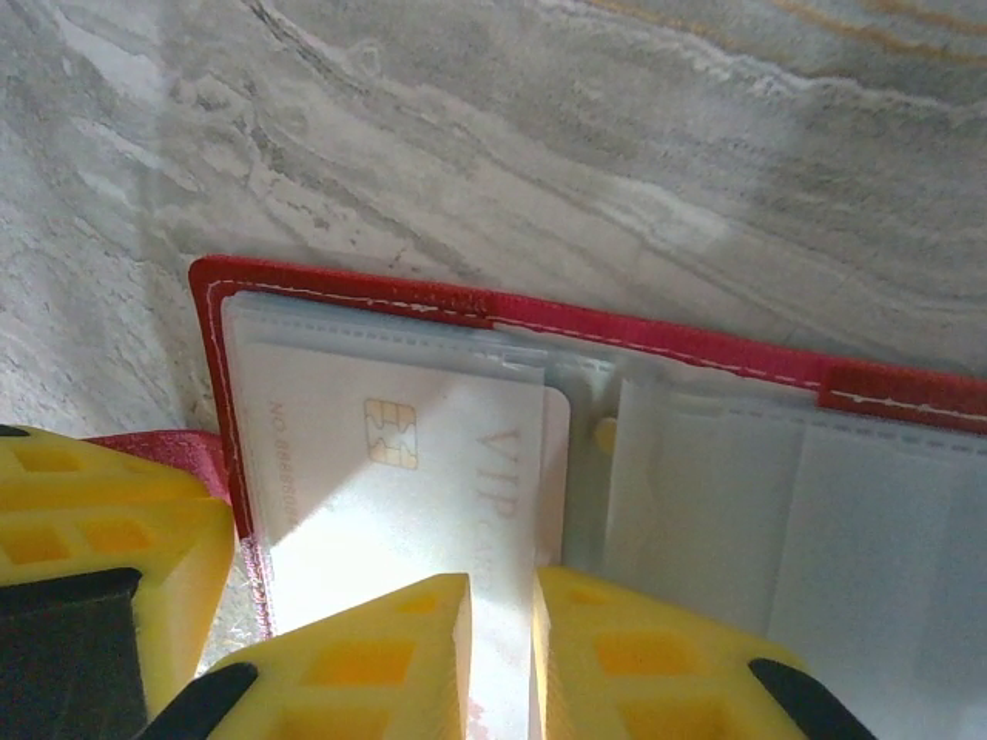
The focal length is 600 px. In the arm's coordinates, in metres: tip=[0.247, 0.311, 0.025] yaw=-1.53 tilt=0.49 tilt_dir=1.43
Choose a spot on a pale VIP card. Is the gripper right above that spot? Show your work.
Pale VIP card: pixel (395, 474)
Where the gripper would land: (506, 592)
Gap right in the image ~ -0.018 m
Gap up in the image ~ 0.018 m
Image right, in the arm's axes = (cos(yaw), sin(yaw)) = (cos(-1.53), sin(-1.53)) = (0.041, -0.999)
Image up, in the arm's axes = (-sin(yaw), cos(yaw)) = (0.999, 0.041)
Move = gap right * image right + gap up * image up = -0.018 * (0.041, -0.999) + 0.018 * (0.999, 0.041) = (0.017, 0.019) m
New position = tip + move = (0.247, 0.311) + (0.017, 0.019) = (0.264, 0.330) m
Distance to move = sqrt(0.017**2 + 0.019**2) = 0.025 m
Lined up (within 0.02 m)? 0.025 >= 0.02, so no
